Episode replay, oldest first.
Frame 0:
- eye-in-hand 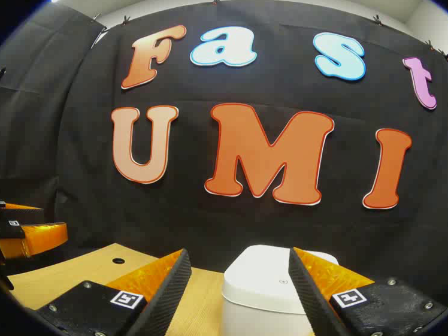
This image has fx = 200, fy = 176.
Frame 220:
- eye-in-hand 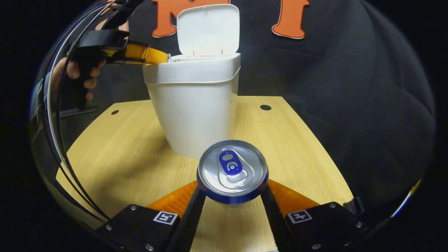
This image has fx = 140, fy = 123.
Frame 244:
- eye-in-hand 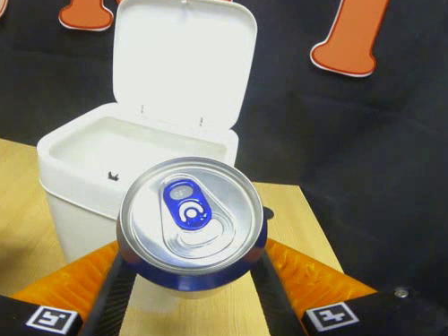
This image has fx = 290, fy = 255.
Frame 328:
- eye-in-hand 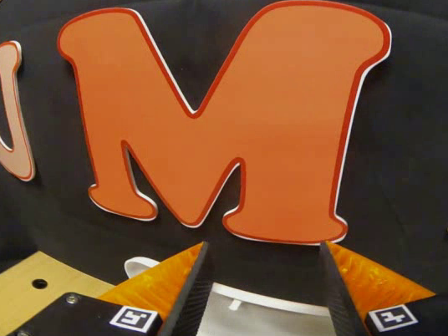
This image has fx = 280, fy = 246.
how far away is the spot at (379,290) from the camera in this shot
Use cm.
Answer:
8.7 cm
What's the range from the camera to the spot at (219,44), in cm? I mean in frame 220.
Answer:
31.5 cm
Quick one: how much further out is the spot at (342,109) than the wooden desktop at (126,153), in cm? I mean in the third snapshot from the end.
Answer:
12.0 cm
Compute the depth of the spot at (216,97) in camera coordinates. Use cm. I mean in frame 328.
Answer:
23.3 cm
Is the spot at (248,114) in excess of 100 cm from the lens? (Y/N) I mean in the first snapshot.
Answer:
N
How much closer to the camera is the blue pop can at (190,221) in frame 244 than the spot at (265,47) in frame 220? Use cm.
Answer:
35.1 cm
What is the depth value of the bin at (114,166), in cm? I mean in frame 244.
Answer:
41.4 cm
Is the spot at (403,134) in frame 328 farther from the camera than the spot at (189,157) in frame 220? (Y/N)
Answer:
N
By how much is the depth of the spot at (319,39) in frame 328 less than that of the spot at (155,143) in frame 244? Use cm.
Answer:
21.4 cm
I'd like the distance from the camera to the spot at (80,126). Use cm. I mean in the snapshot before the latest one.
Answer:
31.1 cm
